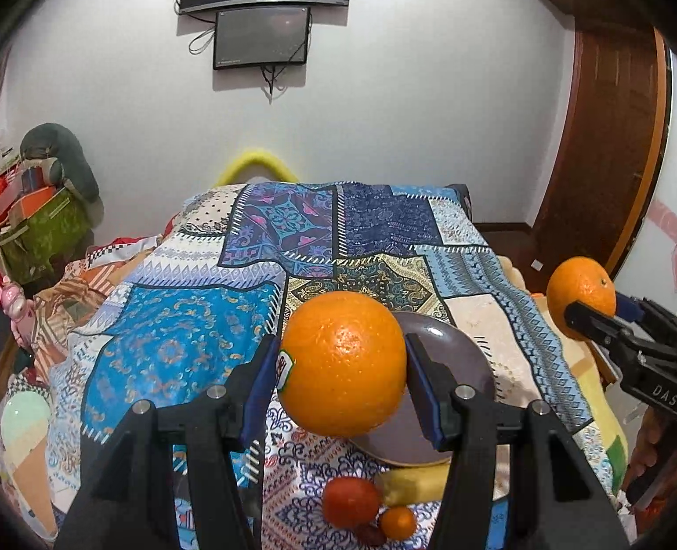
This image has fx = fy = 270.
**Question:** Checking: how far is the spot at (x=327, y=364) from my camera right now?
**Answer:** about 3.4 inches

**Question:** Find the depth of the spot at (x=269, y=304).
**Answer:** about 13.1 inches

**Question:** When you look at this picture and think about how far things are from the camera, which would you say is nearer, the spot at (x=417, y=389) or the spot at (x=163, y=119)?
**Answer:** the spot at (x=417, y=389)

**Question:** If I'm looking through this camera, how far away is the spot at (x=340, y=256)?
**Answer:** about 18.3 inches

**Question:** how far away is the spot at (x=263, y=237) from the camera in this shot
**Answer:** about 16.5 inches

